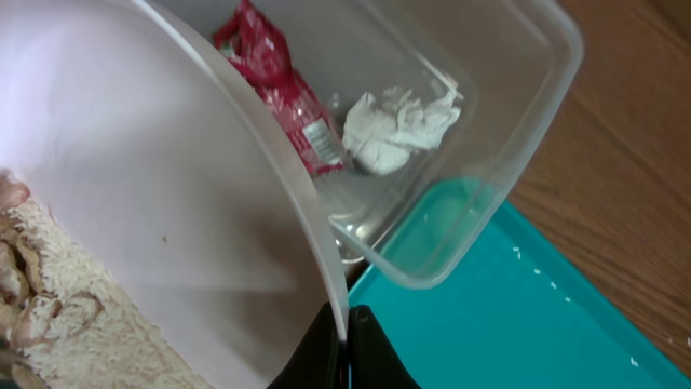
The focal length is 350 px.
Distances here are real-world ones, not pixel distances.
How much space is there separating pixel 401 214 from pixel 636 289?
25.9 cm

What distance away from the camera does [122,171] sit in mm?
117

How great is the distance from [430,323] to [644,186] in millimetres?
272

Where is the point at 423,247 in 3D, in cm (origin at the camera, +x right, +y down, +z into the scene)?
(6.1, 4.1, 27.4)

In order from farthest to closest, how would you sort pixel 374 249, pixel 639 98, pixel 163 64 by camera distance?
pixel 639 98, pixel 374 249, pixel 163 64

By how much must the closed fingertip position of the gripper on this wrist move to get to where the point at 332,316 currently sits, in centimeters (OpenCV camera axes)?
(-0.2, -0.5, -1.3)

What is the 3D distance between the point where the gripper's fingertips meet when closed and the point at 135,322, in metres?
0.083

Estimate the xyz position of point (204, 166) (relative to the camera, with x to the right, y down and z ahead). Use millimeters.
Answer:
(-42, -9, 105)

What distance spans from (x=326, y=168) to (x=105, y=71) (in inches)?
5.97

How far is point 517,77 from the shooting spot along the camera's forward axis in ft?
0.785

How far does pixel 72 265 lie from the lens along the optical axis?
5.06 inches

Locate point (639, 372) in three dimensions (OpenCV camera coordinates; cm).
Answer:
(27.0, 16.2, 31.9)

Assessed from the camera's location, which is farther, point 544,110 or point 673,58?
point 673,58

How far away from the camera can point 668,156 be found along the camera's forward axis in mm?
364

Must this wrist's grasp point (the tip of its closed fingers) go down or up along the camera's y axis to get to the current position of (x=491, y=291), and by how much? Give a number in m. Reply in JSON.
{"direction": "down", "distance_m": 0.045}

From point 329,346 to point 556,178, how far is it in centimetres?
32.5

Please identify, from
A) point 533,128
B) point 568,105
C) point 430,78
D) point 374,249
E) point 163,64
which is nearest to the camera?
point 163,64

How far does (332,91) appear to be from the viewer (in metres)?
0.270

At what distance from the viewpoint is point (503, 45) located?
23.7cm

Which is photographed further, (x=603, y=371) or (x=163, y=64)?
(x=603, y=371)

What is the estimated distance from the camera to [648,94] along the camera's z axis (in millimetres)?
366

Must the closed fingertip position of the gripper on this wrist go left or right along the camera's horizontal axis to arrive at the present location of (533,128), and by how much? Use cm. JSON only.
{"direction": "right", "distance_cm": 10.4}

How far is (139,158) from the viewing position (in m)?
0.114

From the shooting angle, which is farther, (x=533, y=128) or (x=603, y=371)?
(x=603, y=371)

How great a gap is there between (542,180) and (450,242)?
0.194 meters

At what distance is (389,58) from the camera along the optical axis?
286 millimetres

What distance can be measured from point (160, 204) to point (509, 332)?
0.933 feet
